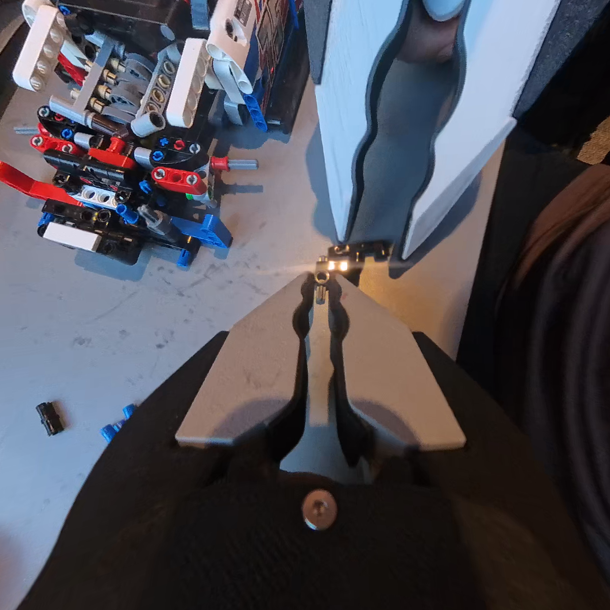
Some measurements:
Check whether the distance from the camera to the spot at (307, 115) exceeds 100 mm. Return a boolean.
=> true
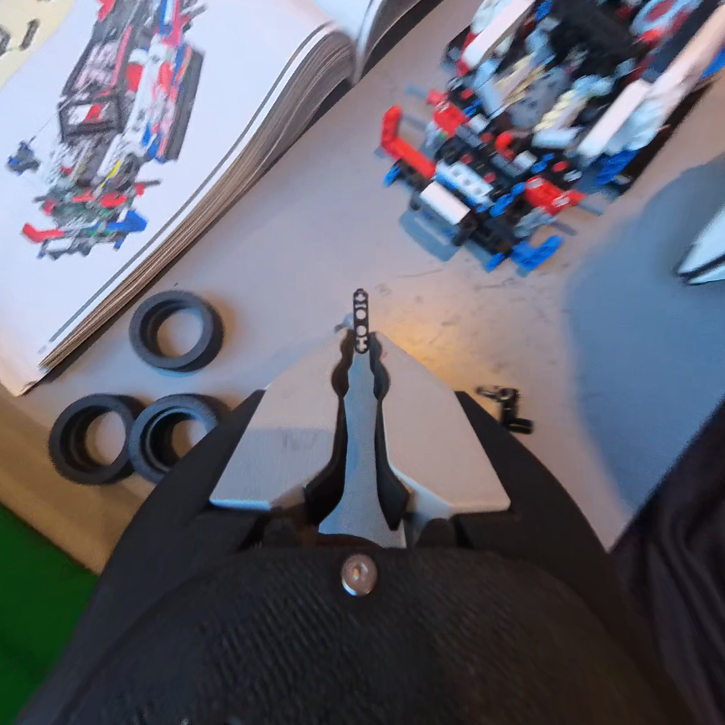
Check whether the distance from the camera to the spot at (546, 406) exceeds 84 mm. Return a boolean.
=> true
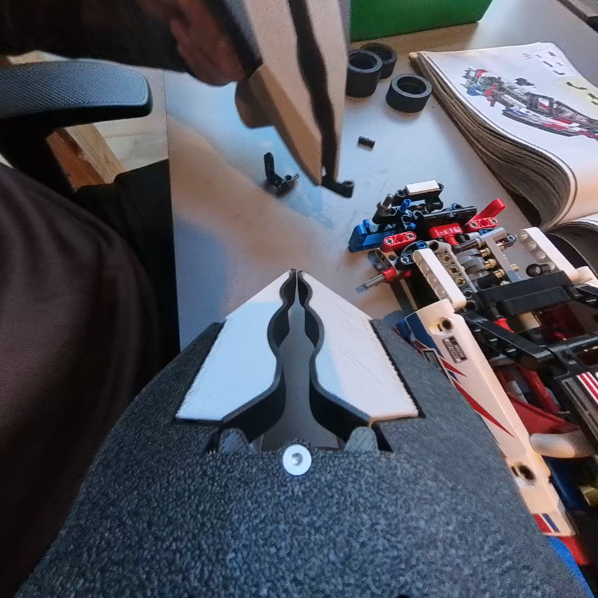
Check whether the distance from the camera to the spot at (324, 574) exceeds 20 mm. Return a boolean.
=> true
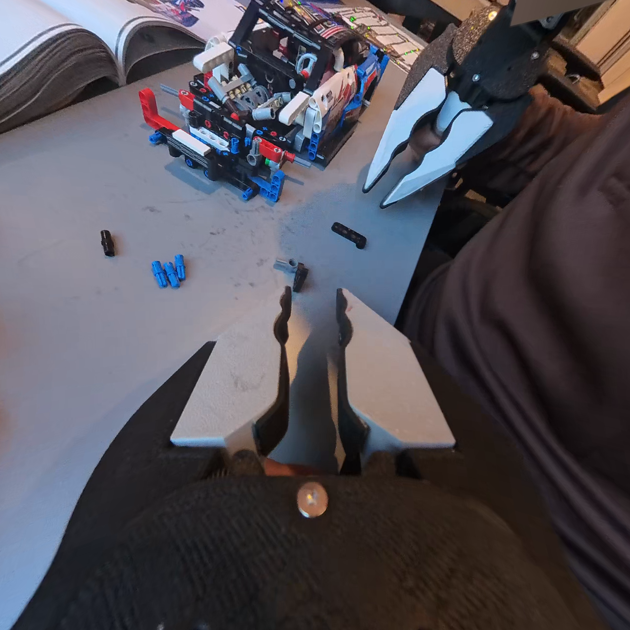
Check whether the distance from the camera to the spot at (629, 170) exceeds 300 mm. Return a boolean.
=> false
